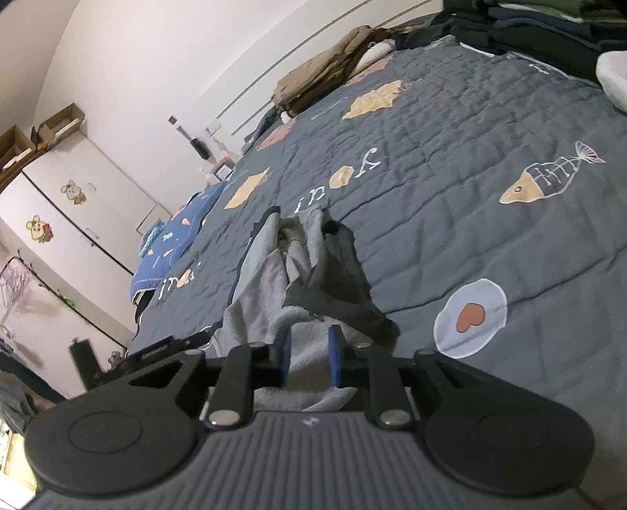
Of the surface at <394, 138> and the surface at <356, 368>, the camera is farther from the surface at <394, 138>.
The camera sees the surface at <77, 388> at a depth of 164 centimetres.
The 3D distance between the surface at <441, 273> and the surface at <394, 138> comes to 34 centimetres.
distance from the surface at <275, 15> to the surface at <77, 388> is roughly 306 centimetres
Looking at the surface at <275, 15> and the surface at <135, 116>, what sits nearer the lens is the surface at <275, 15>.
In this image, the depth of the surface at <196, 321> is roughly 56 centimetres.
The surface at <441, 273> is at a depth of 26 centimetres.
